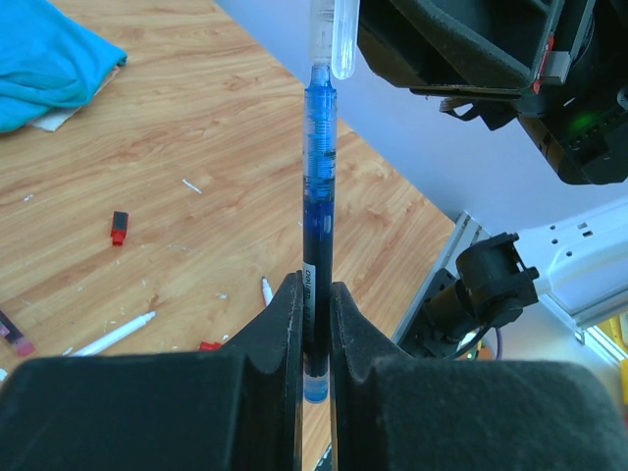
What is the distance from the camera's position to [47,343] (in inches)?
11.23

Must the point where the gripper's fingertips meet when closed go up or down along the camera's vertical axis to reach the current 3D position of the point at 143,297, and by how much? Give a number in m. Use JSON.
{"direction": "down", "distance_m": 0.034}

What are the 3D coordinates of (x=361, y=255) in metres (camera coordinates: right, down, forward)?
(0.057, 0.023, 0.525)

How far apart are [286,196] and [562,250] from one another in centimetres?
32.9

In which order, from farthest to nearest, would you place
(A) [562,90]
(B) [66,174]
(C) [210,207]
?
(C) [210,207]
(B) [66,174]
(A) [562,90]

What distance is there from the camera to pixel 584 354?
2.199 ft

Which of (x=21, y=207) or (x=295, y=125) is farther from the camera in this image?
(x=295, y=125)

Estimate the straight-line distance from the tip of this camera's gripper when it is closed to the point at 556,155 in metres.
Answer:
0.20

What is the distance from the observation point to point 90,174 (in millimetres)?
388

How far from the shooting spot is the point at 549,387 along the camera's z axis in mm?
33

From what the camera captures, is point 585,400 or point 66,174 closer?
point 585,400

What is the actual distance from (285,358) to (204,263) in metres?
0.34

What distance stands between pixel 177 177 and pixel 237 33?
42.4 cm

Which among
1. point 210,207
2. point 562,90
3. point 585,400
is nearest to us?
point 585,400

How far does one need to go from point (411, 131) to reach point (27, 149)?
1.957 feet

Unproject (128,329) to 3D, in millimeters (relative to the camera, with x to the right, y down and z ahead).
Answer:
(-158, 74, 314)

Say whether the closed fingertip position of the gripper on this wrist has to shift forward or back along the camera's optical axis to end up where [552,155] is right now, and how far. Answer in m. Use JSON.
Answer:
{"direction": "forward", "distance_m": 0.104}

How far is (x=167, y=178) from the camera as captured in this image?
435 mm

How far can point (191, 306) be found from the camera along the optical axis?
0.36 meters

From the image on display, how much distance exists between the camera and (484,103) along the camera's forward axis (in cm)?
24.6

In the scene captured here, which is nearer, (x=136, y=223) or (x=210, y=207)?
(x=136, y=223)

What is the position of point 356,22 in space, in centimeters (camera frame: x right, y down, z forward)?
(0.9, -5.2, 9.2)

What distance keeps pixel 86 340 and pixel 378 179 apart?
1.640 feet

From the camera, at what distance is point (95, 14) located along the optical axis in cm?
54.3

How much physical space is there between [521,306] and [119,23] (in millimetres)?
662

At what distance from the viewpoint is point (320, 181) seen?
10.9 centimetres

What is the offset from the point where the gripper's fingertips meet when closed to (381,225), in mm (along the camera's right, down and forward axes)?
(94, -40, 440)
